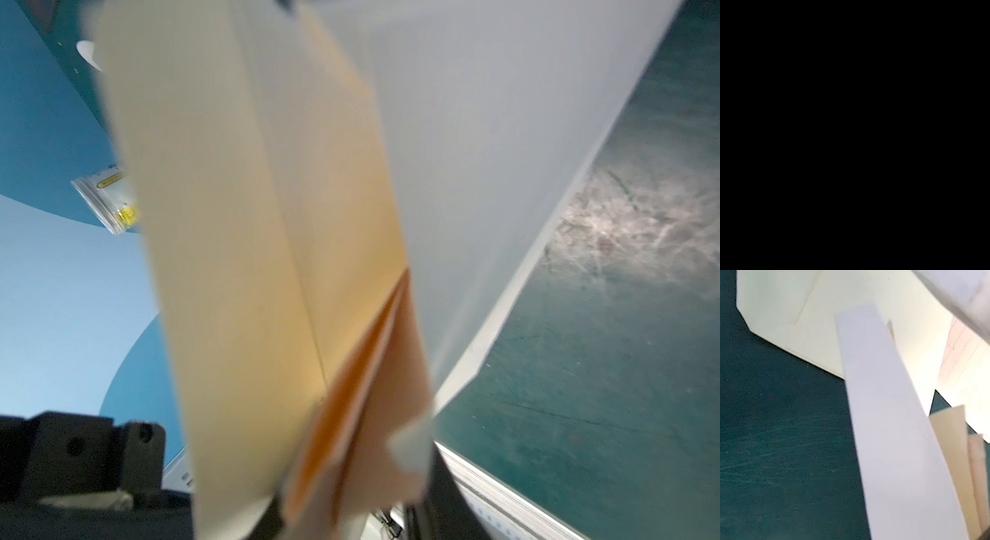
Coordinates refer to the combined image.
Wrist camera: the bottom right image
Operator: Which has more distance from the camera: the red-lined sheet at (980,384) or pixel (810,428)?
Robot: The red-lined sheet at (980,384)
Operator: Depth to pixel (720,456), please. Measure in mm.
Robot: 189 millimeters
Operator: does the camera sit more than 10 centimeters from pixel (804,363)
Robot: Yep
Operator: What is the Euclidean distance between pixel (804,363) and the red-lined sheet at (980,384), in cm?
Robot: 13 centimeters
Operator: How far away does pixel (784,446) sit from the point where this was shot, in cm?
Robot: 20 centimeters
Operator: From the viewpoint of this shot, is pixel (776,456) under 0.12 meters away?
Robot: Nope
